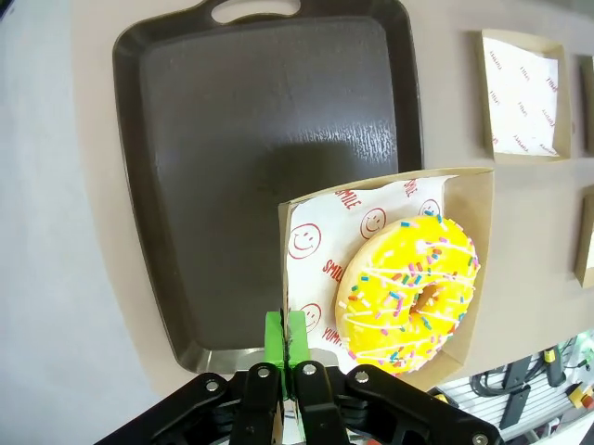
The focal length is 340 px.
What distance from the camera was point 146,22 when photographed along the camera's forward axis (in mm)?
256

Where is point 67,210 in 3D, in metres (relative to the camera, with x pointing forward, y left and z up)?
(1.172, 0.951, 0.065)

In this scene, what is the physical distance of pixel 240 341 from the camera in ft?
1.25

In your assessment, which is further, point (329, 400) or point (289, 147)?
point (289, 147)

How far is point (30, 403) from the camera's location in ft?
4.95

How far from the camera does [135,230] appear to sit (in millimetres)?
339

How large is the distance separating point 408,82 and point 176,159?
9.39 inches

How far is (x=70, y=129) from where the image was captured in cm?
107.8

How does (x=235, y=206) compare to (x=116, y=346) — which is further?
(x=116, y=346)

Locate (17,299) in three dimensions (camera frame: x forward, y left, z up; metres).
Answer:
(1.284, 1.451, -0.383)

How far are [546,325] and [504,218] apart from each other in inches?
8.87

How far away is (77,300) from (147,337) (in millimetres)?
1235

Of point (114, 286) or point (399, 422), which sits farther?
point (114, 286)

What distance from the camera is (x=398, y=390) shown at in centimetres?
9.2

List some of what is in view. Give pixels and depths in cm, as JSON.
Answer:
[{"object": "yellow donut", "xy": [408, 288], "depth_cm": 15.1}, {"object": "paper-lined box", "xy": [478, 241], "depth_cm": 17.1}]

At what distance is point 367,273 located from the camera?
145 mm

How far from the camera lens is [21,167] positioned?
1.11 metres

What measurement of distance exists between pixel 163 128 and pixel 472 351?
481 mm
